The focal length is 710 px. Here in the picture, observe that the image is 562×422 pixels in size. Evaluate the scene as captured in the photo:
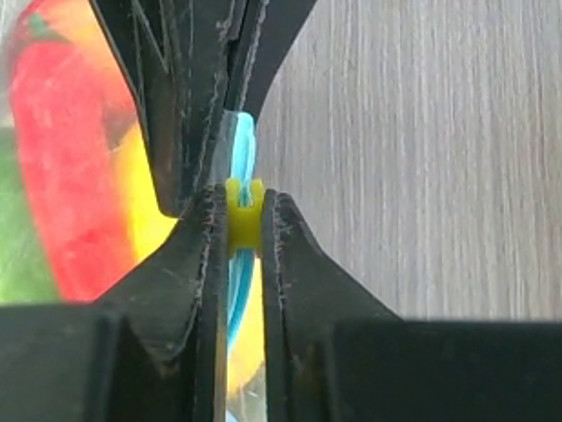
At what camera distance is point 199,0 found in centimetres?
12.4

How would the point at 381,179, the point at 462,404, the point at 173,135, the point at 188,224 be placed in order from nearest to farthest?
the point at 462,404
the point at 188,224
the point at 173,135
the point at 381,179

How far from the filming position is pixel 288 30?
0.14m

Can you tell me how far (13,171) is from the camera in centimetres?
25.7

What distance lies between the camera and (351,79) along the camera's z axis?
0.47m

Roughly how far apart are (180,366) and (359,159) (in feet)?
1.32

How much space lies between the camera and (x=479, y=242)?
0.48 m

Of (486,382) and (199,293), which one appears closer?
(486,382)

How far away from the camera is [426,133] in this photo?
0.48 metres

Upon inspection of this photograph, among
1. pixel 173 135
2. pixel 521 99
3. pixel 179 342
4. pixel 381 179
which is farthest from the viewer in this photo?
pixel 521 99

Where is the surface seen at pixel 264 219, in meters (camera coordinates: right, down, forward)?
(-0.003, 0.001, 0.130)

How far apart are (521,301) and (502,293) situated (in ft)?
0.05

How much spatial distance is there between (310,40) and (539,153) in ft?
0.61

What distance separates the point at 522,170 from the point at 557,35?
0.11 m

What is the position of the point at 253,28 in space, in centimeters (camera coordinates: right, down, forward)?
(-0.5, -3.5, 13.4)

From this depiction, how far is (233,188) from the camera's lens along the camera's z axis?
14.5 cm

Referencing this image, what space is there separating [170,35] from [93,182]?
0.431 feet

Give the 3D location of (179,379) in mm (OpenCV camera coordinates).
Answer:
(-9, 15, 67)

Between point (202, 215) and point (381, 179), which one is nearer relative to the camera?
point (202, 215)

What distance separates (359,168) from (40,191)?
25.0cm

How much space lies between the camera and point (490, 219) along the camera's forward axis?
488 mm

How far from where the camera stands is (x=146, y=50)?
0.16 m

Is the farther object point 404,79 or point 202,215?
point 404,79
